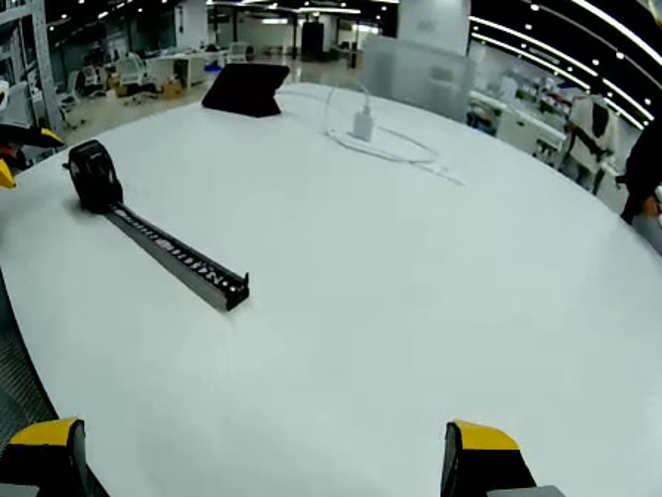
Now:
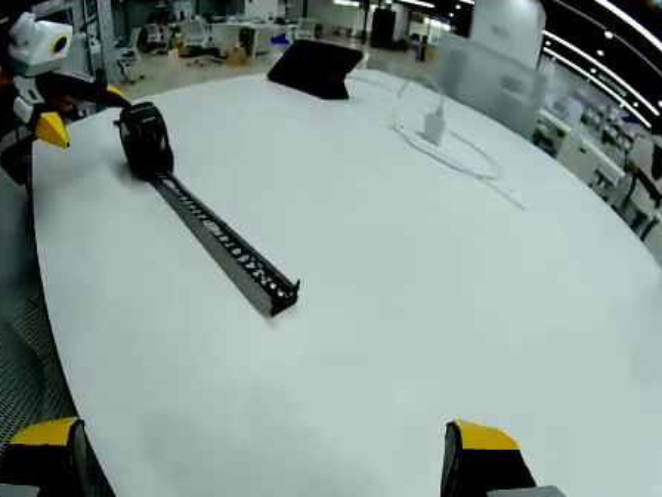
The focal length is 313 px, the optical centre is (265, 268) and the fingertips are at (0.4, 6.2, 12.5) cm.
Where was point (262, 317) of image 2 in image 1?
[219, 313]
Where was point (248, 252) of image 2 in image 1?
[200, 259]
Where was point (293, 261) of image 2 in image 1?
[241, 262]
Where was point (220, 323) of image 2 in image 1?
[181, 324]
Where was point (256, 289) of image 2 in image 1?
[210, 289]
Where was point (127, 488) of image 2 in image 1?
[122, 493]
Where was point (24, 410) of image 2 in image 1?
[13, 432]
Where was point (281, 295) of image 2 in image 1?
[234, 290]
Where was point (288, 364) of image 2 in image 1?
[250, 350]
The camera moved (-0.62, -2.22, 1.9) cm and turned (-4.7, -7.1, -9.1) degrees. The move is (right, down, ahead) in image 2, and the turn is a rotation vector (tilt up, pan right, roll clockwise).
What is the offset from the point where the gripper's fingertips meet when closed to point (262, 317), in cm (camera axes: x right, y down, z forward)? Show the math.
Same point in image 1: (219, 313)
Lens distortion: small
With the camera's turn undone = (219, 313) rotated by (4.7, 7.1, 9.1) degrees = (254, 282)
Parallax in y = 282 - 317 = -35 px
Pixels from centre = 282 - 268 = 14 px
Depth = (focal length * move down - pixels from centre * move ahead) / parallax = (313 * (-2.22) - 14 * 1.9) / (-35) = (-694.86 - 26.6) / (-35) = -721.46 / (-35) = 20.6 cm
Right of the camera = (x - centre x) * depth / focal length = (262 - 265) * 20.6 / 313 = -0.2 cm
Down from the camera = (y - centre y) * depth / focal length = (317 - 268) * 20.6 / 313 = 3.2 cm
Offset = (right, down, depth) - fingertips = (-0.2, 3.2, 20.6) - (0.4, 6.2, 12.5) = (-0.6, -3.0, 8.1) cm
Between the fingers? no
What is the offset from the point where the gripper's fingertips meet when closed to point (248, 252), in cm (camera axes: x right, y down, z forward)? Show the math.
Same point in image 1: (200, 259)
Lens distortion: small
With the camera's turn undone = (200, 259) rotated by (4.7, 7.1, 9.1) degrees = (243, 227)
Parallax in y = 227 - 252 = -25 px
Pixels from centre = 227 - 268 = -41 px
Depth = (focal length * move down - pixels from centre * move ahead) / parallax = (313 * (-2.22) - (-41) * 1.9) / (-25) = (-694.86 - (-77.9)) / (-25) = -616.96 / (-25) = 24.7 cm
Right of the camera = (x - centre x) * depth / focal length = (248 - 265) * 24.7 / 313 = -1.3 cm
Down from the camera = (y - centre y) * depth / focal length = (252 - 268) * 24.7 / 313 = -1.3 cm
Offset = (right, down, depth) - fingertips = (-1.3, -1.3, 24.7) - (0.4, 6.2, 12.5) = (-1.7, -7.5, 12.2) cm
Between the fingers? no
